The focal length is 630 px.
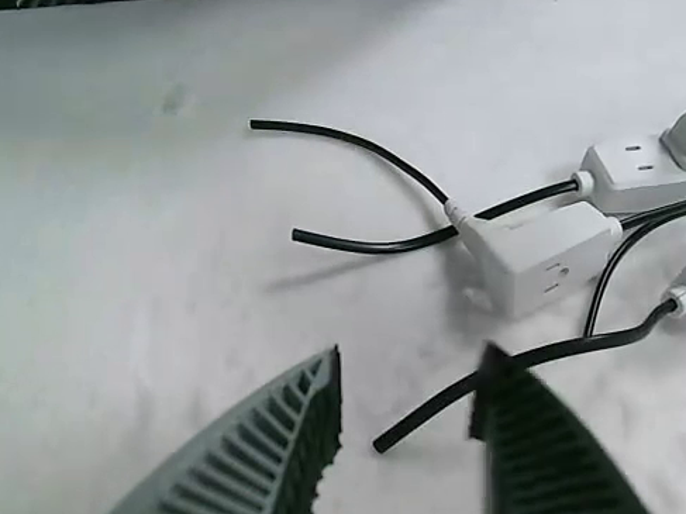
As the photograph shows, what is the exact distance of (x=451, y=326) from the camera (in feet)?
0.816

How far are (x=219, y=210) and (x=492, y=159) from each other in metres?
0.134

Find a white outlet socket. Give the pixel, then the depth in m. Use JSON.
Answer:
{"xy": [547, 257], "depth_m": 0.226}

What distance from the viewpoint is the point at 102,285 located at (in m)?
0.289

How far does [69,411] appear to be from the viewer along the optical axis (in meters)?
0.250

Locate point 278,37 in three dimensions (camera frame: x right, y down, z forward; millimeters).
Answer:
(-40, -137, 398)

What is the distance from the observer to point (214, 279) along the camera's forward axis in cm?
28.1

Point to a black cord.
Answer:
(392,440)

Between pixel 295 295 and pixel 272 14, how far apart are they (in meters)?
0.228

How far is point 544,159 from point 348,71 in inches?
5.10

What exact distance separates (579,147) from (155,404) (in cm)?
22.1

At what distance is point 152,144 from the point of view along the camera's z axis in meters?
0.348

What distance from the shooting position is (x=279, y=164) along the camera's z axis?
1.060 feet

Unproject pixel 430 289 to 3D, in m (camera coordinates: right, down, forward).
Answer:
(0.036, 0.013, 0.261)

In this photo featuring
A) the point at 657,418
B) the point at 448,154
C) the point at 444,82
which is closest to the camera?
the point at 657,418

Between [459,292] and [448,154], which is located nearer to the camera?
[459,292]

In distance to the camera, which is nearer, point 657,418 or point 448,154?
point 657,418

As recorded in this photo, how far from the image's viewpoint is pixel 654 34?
348 mm

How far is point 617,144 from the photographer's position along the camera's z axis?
0.867 ft
